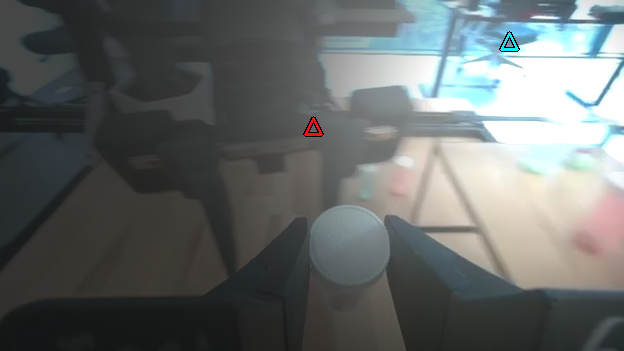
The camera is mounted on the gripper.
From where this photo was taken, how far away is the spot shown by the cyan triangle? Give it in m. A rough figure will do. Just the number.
3.07
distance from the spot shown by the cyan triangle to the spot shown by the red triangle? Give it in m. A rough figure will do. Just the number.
3.66
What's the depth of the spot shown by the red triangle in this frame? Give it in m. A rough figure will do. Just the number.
0.20
